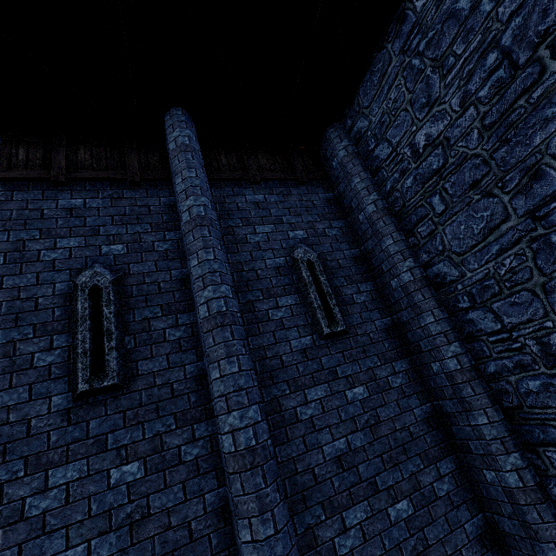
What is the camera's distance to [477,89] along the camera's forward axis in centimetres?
367

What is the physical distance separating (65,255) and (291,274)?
3.47 m

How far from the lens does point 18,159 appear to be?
4.49 m

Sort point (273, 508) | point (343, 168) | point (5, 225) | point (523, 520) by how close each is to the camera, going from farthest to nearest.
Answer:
point (343, 168) > point (5, 225) > point (523, 520) > point (273, 508)

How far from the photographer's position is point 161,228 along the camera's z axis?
4.70m

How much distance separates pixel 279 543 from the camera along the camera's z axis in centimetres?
256

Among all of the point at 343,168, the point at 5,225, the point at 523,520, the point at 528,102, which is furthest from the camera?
the point at 343,168

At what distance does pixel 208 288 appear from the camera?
356 centimetres

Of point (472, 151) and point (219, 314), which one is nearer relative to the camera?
point (219, 314)

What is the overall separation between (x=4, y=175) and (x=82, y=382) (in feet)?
11.5

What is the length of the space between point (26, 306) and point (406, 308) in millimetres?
5636

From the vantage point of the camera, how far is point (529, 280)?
341 centimetres

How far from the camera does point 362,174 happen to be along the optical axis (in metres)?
5.60

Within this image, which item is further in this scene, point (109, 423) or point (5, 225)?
point (5, 225)

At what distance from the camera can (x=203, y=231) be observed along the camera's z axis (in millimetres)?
3914

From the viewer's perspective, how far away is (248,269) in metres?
4.78

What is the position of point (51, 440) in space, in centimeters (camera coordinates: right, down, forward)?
(-251, 181, 309)

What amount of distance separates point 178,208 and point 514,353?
530cm

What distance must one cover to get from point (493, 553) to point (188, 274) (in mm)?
5839

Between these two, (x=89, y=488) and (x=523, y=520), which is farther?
(x=523, y=520)

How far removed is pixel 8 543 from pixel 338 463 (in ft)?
11.7

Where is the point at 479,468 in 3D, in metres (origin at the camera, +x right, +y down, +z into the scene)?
(2.88, 2.72, 3.96)

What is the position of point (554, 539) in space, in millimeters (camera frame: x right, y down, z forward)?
(3311, 3134, 3326)
